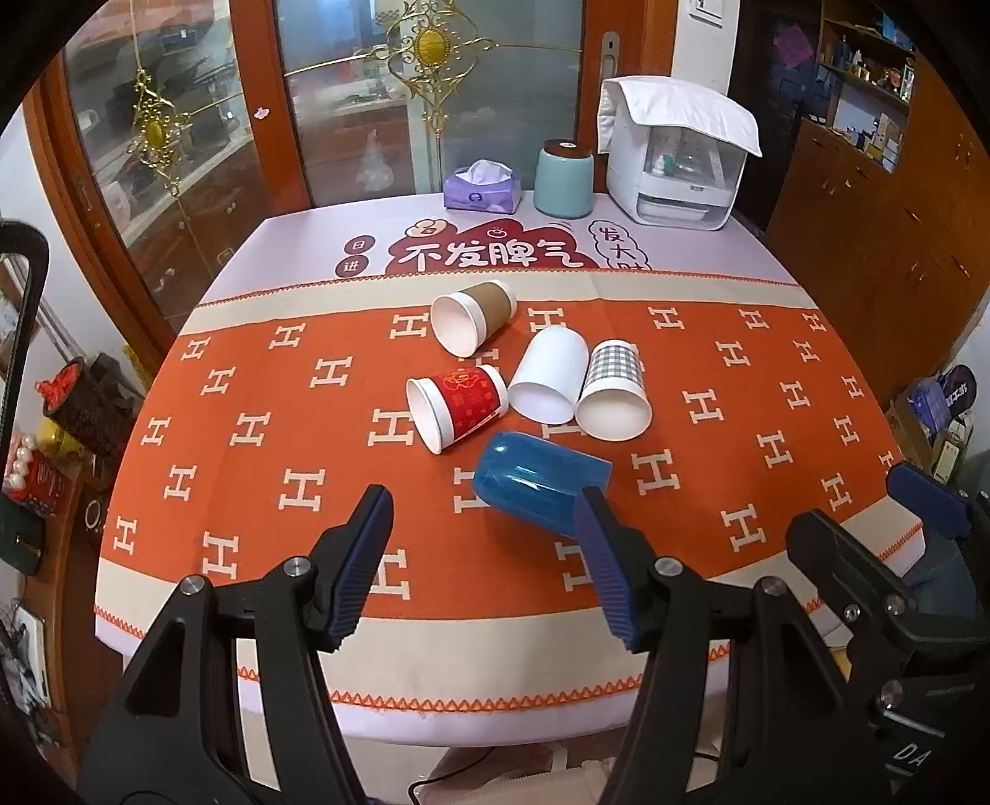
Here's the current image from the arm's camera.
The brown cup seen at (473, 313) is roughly 6.3 centimetres across.
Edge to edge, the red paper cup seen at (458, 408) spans 6.1 centimetres.
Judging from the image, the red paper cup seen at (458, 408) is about 9.6 centimetres long.
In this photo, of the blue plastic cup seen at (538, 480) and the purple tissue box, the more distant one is the purple tissue box.
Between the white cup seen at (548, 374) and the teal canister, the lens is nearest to the white cup.
